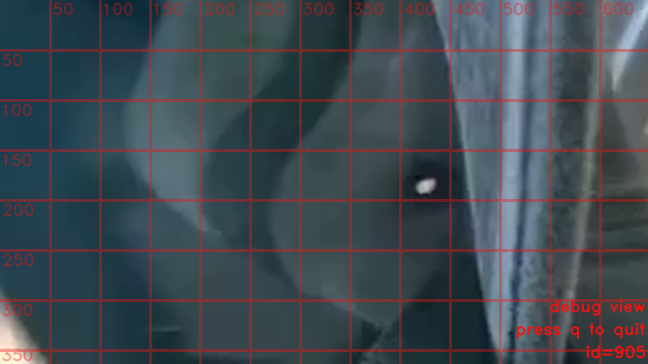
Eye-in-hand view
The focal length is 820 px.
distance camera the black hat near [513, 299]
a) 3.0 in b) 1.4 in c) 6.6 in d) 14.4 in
a)
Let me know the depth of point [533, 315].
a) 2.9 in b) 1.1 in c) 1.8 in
a)
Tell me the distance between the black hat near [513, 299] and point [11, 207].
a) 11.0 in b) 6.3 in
b)
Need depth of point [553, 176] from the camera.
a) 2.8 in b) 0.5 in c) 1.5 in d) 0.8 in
a)
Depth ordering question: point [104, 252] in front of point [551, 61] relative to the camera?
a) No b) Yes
a)
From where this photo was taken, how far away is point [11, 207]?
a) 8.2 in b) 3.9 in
a)
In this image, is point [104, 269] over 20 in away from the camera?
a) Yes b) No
b)
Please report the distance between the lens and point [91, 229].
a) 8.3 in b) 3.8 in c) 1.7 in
a)
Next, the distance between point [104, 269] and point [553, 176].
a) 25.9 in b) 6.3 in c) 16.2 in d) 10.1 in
b)
